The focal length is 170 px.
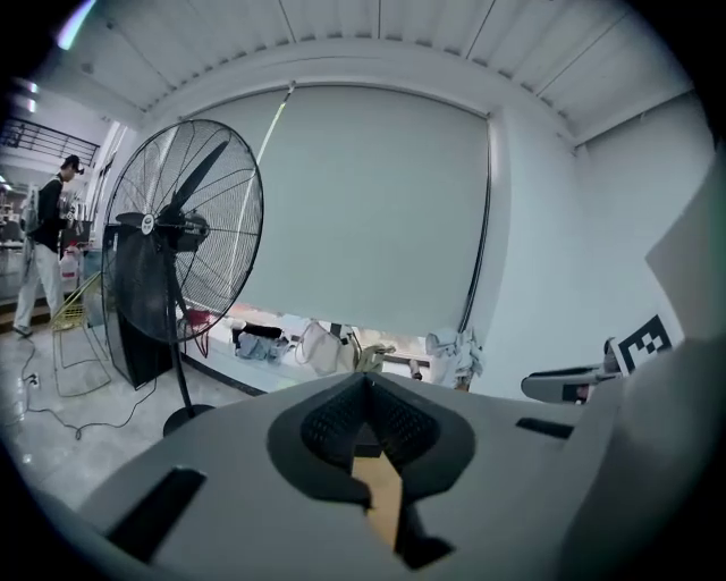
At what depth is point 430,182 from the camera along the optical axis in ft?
3.339

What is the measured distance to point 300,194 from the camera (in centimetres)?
102.9

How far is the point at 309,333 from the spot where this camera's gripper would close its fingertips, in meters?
1.007

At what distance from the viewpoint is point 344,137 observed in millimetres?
974

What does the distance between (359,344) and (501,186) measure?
4.802 ft

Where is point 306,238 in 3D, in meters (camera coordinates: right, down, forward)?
(-0.365, -0.327, 1.065)

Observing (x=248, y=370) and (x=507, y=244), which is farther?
(x=248, y=370)

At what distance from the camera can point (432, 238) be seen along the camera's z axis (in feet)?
3.513

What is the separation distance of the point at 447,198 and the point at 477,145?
0.599 metres

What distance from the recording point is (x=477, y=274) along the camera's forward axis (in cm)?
109.2

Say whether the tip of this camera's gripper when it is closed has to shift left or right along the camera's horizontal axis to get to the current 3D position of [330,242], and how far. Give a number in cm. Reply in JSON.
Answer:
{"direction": "left", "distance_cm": 21.5}

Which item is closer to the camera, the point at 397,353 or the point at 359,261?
the point at 359,261

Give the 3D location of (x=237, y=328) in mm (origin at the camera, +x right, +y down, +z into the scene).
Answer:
(-820, 260, 963)

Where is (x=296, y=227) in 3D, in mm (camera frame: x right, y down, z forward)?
(-437, -406, 1055)

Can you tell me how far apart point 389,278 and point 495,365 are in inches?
36.35

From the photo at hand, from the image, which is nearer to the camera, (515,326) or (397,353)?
(515,326)

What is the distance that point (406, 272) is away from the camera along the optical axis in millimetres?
1098

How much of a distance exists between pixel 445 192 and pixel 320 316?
1.211 meters

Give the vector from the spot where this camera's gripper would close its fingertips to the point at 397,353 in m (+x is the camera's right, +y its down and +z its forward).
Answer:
(0.257, 0.441, 1.138)

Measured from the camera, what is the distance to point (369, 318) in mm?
1133

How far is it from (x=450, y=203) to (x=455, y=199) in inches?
2.14

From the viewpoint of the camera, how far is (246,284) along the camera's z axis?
3.597ft

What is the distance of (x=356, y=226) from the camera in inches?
41.64

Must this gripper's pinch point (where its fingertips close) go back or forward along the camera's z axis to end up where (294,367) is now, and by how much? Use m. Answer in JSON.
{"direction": "forward", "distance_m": 0.828}

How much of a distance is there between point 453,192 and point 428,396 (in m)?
1.341
